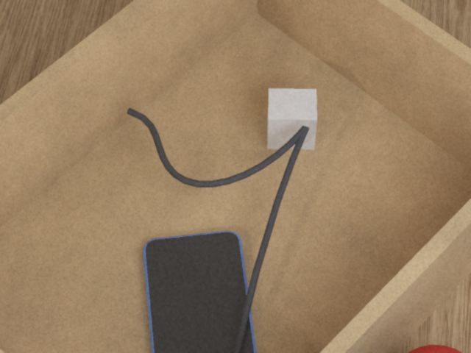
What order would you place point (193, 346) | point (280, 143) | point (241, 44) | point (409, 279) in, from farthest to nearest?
point (241, 44), point (280, 143), point (193, 346), point (409, 279)

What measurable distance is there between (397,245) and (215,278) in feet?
0.469

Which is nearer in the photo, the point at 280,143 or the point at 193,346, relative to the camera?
the point at 193,346

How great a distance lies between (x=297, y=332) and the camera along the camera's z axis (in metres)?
0.867

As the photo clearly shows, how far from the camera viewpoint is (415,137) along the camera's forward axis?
956mm

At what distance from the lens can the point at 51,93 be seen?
2.798 ft

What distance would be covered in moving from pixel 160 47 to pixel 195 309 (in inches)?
8.38

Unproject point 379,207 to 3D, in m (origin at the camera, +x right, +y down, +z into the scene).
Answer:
(0.113, 0.024, 0.922)

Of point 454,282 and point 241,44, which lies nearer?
point 454,282

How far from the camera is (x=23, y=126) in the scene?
851 mm

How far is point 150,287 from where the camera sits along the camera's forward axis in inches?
34.55

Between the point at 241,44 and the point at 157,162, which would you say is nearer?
the point at 157,162

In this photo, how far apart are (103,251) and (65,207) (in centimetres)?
5.0

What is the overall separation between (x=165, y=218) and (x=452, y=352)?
0.250 meters

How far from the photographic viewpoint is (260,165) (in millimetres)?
893

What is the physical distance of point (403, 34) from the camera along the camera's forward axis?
0.885 metres

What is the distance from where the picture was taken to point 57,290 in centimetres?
88.6

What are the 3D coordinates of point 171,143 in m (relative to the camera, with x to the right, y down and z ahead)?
(-0.052, -0.027, 0.954)

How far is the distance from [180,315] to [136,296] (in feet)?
0.132

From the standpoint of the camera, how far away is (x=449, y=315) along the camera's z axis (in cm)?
87.7

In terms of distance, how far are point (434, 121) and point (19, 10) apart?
0.375 metres

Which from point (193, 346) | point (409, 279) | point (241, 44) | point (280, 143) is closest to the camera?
point (409, 279)

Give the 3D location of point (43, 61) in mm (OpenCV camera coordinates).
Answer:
(-163, -98, 1002)
